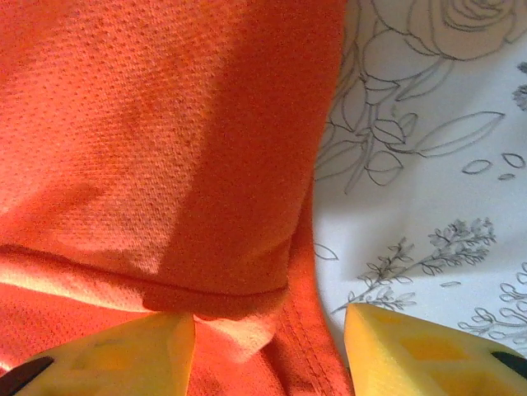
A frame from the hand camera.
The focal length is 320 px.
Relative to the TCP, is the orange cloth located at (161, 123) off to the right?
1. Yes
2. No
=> 2
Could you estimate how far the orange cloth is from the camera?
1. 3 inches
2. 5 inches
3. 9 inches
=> 1
